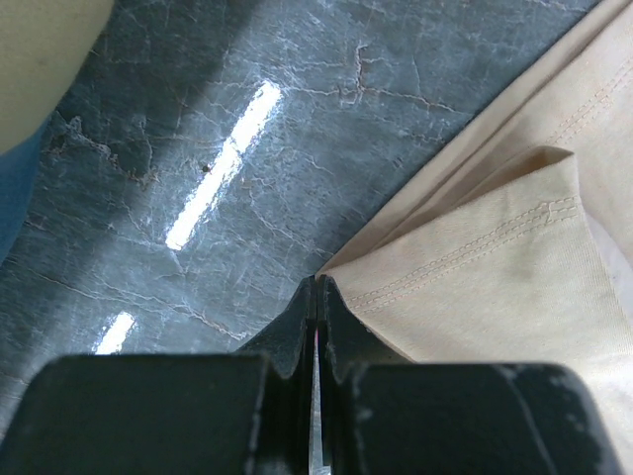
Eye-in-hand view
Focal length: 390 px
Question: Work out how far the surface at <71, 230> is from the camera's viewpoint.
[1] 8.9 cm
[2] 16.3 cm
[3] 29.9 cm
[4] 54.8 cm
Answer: 2

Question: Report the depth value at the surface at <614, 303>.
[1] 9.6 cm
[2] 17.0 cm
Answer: 2

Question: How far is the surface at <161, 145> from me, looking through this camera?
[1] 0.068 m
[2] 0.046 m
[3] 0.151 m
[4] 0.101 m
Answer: 3

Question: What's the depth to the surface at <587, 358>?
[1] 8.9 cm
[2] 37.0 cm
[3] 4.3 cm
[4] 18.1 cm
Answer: 4

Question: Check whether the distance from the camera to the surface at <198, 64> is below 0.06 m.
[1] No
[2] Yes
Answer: 1

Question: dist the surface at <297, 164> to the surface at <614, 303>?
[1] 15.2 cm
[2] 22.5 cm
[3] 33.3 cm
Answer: 1

